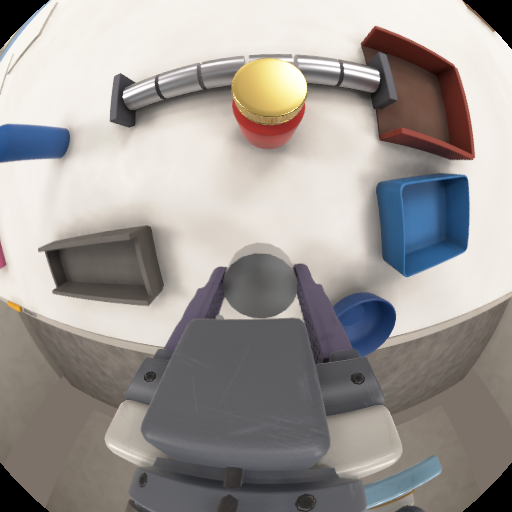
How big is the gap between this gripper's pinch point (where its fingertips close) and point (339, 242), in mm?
124

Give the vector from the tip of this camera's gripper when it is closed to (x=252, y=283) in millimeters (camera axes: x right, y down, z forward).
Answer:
(-7, 5, -25)

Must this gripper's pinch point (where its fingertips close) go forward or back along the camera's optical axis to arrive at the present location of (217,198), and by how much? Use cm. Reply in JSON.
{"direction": "forward", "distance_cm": 5.3}

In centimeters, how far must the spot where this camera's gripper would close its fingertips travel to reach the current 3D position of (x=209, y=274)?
10.9

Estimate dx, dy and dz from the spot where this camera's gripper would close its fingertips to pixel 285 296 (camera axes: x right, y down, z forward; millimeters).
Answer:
(18, 15, -22)

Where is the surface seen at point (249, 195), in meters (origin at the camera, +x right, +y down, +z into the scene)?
(-0.007, -0.069, 0.218)

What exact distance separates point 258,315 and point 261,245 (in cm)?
5.5

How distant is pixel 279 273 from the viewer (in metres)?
0.139

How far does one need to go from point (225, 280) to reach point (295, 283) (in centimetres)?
5.1

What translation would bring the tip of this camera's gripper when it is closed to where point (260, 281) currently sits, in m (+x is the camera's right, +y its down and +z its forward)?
(-0.001, 0.003, -0.026)

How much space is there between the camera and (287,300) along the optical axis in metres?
0.147

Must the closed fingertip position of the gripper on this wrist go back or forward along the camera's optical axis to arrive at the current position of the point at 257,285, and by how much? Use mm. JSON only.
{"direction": "back", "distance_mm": 24}

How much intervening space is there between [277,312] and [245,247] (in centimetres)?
5.7

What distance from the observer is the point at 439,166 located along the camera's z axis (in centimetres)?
18.2

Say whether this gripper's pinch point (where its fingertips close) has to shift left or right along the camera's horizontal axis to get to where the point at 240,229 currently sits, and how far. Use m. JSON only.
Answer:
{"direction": "left", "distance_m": 0.022}

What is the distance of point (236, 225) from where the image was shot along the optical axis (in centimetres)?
23.1

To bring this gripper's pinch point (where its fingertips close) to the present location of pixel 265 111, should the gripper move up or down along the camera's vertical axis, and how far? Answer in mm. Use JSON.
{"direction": "up", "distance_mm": 107}

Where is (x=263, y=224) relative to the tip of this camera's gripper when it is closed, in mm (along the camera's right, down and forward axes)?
(5, -52, 61)

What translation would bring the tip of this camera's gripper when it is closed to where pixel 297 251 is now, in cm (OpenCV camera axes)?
(4.7, -2.1, 7.1)

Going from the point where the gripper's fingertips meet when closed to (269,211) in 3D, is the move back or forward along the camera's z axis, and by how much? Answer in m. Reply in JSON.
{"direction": "forward", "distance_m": 0.056}
